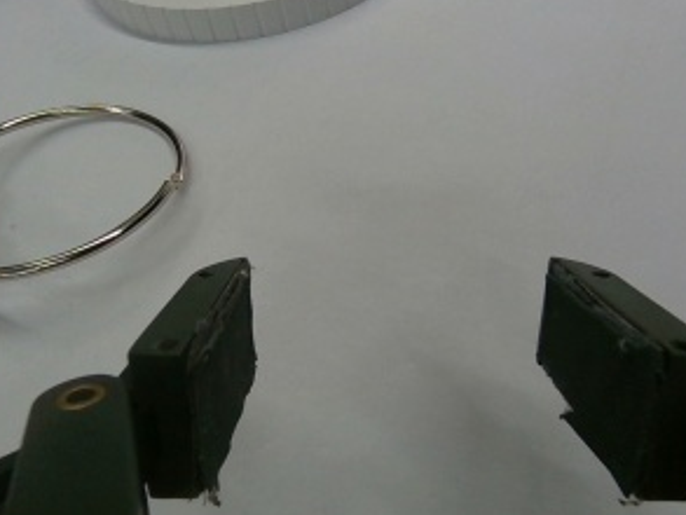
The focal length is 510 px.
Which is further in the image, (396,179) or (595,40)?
(595,40)

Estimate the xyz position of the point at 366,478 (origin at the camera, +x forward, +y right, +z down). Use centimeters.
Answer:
(12.1, 0.6, 5.3)

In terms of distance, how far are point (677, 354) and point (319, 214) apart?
4.58 inches

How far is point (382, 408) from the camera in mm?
129

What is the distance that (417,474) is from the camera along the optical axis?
0.393ft

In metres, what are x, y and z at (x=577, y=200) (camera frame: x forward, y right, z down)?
(0.159, 0.074, -0.018)

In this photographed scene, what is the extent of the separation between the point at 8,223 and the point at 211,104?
0.084 metres

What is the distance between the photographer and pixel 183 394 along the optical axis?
0.066 m

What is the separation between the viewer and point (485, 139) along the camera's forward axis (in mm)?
177

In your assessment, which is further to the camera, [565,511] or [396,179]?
[396,179]

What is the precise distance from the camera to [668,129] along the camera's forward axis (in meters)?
0.171

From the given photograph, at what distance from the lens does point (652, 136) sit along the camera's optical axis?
17.0 cm

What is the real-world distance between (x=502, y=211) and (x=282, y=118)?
0.292ft

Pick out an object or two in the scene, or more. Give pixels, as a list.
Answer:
- large metal ring [176,179]

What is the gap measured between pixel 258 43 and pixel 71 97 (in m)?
0.081

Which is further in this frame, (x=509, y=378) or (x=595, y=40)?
(x=595, y=40)

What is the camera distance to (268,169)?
0.588ft

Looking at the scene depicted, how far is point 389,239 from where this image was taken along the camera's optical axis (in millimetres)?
158
